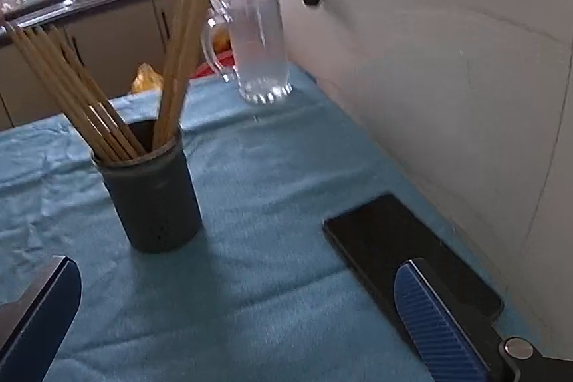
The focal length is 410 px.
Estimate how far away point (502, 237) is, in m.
0.403
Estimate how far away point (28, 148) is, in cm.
59.6
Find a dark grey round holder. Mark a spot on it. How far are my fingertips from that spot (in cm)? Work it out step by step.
Where the fingertips would meet: at (240, 258), depth ~ 12.9 cm
Dark grey round holder: at (150, 191), depth ~ 32.6 cm
Ahead = object depth - fingertip depth = 32.6 - 12.9 = 19.7 cm
Right of the fingertips ~ -7.2 cm
Down from the fingertips ~ 0.1 cm
Distance = sqrt(ahead**2 + right**2 + down**2) = sqrt(19.7**2 + (-7.2)**2 + 0.1**2) = 21.0 cm
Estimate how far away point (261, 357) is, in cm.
25.2
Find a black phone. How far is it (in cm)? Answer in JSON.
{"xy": [375, 236], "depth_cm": 32.0}
